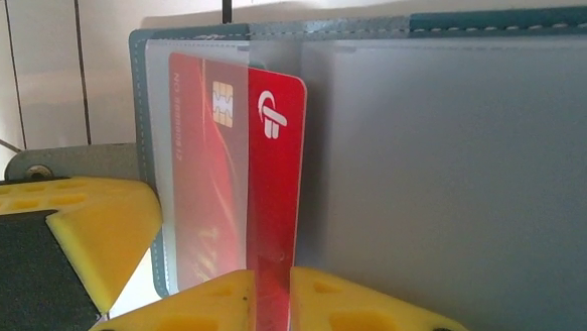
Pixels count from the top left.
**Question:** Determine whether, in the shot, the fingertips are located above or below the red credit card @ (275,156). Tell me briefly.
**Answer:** In the shot, the fingertips are below the red credit card @ (275,156).

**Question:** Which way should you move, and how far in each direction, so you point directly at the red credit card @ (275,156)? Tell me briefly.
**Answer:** Roughly 0.0 cm to the right and 2.8 cm up.

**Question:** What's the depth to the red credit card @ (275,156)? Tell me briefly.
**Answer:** About 9.2 cm from the camera.

